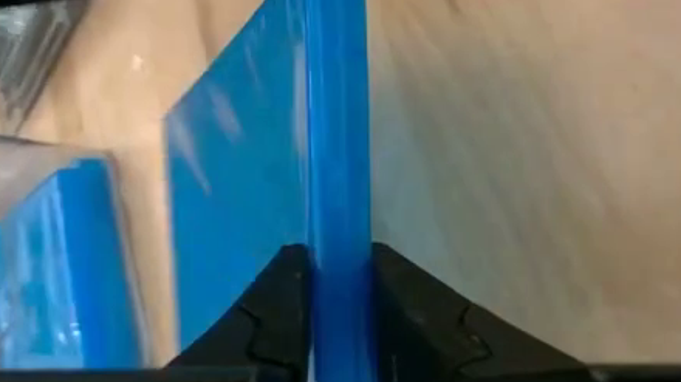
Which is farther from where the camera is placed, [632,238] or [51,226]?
[51,226]

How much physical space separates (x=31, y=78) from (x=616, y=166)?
37.9 centimetres

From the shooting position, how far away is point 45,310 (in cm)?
27.6

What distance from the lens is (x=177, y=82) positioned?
0.775ft

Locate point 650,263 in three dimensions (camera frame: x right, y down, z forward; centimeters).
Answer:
(7.0, 1.6, 12.2)

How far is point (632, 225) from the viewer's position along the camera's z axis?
12.4 cm

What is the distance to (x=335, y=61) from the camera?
0.293 ft

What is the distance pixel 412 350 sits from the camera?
0.08 meters

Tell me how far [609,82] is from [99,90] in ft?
0.88

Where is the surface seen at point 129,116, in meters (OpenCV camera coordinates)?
(-0.118, -0.042, 0.267)

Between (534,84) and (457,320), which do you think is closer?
(457,320)

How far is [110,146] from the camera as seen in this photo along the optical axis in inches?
11.07

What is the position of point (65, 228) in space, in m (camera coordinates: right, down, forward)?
(-0.151, 0.021, 0.261)

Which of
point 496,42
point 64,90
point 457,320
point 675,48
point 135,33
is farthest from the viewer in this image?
point 64,90

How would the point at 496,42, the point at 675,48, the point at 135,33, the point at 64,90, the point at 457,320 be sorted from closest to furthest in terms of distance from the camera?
the point at 457,320 < the point at 675,48 < the point at 496,42 < the point at 135,33 < the point at 64,90

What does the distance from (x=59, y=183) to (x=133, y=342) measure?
0.10 meters

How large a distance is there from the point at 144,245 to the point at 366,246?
20.4 centimetres

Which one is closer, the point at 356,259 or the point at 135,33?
the point at 356,259

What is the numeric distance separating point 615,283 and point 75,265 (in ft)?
0.81

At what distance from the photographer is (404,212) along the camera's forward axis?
6.36 inches

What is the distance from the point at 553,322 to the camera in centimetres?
13.6

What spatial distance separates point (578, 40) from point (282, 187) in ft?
0.27

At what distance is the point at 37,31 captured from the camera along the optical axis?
0.33 metres
